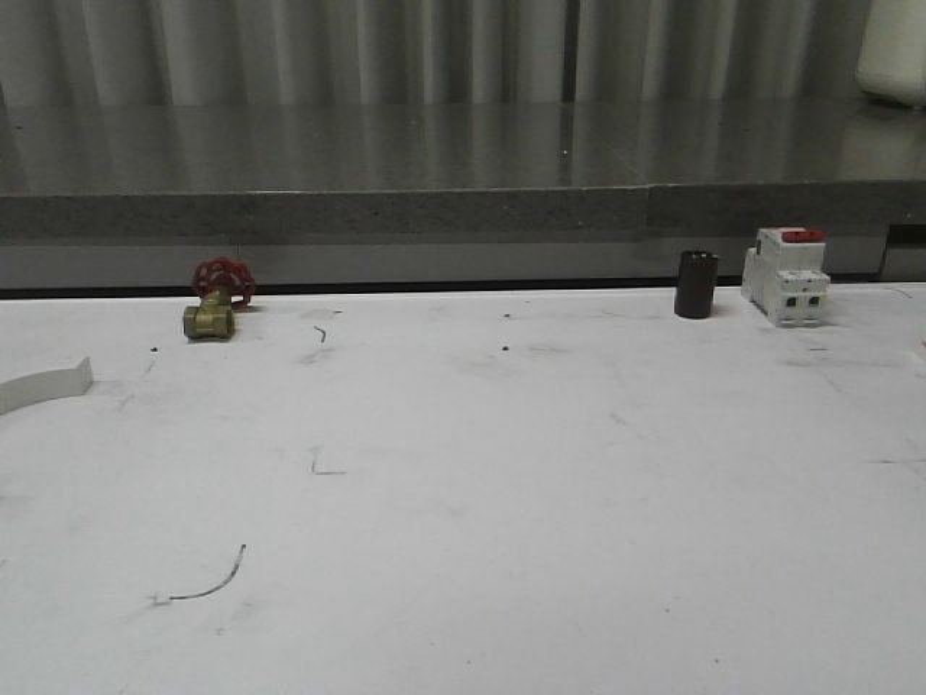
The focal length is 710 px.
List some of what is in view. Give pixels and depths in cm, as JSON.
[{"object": "dark brown cylinder coupling", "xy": [695, 287], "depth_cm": 57.8}, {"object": "white rice cooker appliance", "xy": [891, 61], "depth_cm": 101.6}, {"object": "brass valve red handwheel", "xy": [224, 287], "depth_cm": 60.3}, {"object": "grey stone countertop", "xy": [71, 173], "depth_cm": 127.9}]
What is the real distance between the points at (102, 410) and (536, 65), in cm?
96.4
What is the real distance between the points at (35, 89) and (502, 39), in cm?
80.8
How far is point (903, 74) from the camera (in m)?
1.006
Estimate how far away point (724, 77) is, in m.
1.218
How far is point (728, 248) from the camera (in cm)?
65.9
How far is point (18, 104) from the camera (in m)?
1.219
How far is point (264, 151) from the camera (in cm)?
133.8
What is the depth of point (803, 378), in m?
0.495
